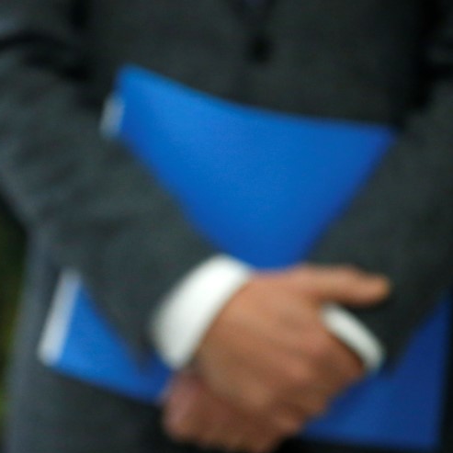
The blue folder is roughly 10.7 in across.
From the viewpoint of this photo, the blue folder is 42.5 in away.
